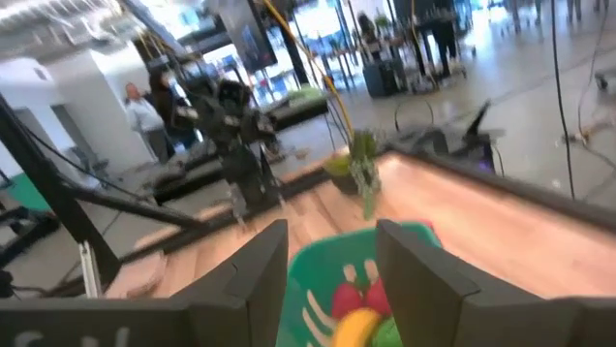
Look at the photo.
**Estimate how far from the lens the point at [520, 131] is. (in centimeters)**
About 249.0 centimeters

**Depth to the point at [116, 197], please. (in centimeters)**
About 68.0 centimeters

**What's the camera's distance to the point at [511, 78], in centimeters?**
About 368.9 centimeters

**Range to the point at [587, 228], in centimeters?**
About 37.6 centimeters

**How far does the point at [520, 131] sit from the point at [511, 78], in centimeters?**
About 159.8 centimeters

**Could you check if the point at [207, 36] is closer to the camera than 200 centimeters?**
No

